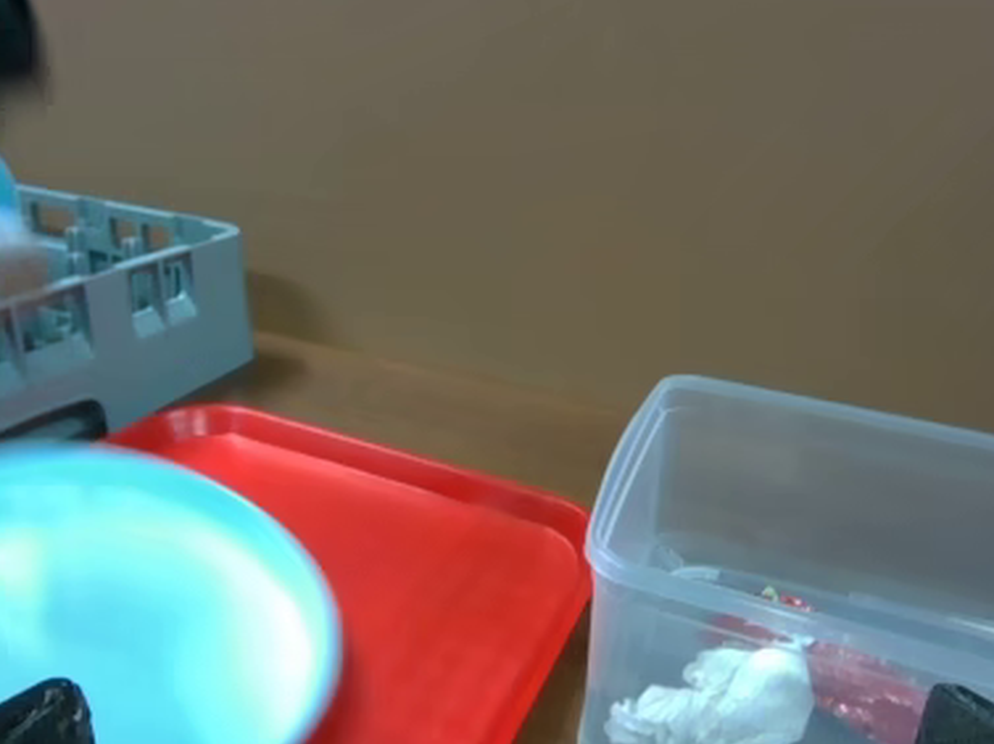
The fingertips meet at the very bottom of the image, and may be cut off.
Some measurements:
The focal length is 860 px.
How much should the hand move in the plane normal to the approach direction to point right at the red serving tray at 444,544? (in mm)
You'd move 33 millimeters to the left and 181 millimeters down.
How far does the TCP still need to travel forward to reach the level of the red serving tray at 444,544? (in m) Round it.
0.31 meters ahead.
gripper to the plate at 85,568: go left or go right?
My answer: left.
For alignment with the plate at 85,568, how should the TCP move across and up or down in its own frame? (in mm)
Aligning the claw with the plate at 85,568 in gripper coordinates takes 183 millimeters to the left and 146 millimeters down.
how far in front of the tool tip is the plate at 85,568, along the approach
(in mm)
Looks like 234 millimeters.
